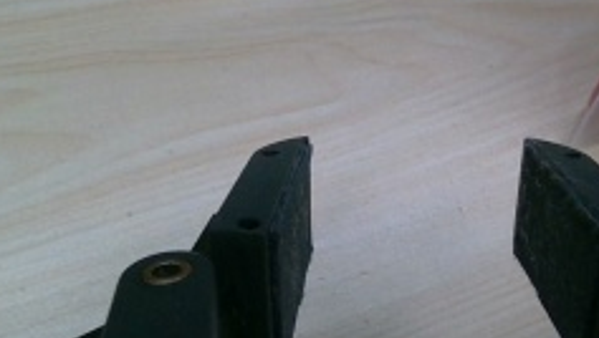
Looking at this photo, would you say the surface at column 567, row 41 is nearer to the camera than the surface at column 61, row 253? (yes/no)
no

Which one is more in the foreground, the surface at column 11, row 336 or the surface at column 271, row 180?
the surface at column 271, row 180

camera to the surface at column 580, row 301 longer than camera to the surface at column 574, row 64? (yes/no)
no

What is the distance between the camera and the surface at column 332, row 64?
17.7 cm

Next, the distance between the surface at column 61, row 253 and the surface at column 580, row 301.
11.7 cm

